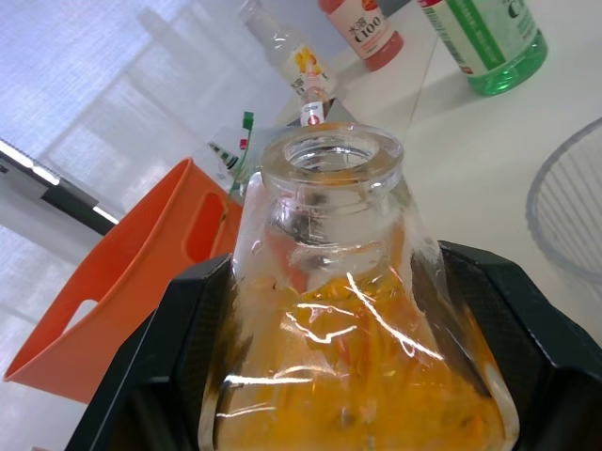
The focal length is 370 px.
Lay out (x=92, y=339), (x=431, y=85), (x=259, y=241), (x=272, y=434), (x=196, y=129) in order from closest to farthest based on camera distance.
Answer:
1. (x=272, y=434)
2. (x=259, y=241)
3. (x=92, y=339)
4. (x=431, y=85)
5. (x=196, y=129)

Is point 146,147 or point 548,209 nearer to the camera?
point 548,209

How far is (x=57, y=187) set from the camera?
0.608m

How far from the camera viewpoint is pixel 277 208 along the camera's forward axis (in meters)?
0.091

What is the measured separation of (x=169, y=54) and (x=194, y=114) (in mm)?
141

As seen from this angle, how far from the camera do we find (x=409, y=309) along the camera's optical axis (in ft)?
0.258

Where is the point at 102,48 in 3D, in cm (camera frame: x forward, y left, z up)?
(72.1, 38.7, 34.7)

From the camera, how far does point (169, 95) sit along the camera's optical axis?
795mm

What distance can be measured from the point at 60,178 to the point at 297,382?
2.305 ft

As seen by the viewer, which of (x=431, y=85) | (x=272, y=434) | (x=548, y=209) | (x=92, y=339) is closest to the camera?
(x=272, y=434)

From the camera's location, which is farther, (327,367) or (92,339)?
(92,339)

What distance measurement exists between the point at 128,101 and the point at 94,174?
171 millimetres

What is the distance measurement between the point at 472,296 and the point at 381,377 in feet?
0.091

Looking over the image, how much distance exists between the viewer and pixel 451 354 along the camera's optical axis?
72 mm

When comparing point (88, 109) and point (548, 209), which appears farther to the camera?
point (88, 109)

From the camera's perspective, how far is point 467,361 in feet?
0.233

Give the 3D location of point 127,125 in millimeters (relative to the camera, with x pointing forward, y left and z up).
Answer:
(731, 342, 197)

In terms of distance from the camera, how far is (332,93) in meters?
0.547

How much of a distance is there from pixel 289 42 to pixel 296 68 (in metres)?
0.037

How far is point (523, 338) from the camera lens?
0.065 metres

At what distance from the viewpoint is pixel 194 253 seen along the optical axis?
275 mm

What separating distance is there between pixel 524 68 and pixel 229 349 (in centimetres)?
33.1

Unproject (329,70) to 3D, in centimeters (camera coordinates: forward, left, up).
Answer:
(55.5, -4.5, 23.1)
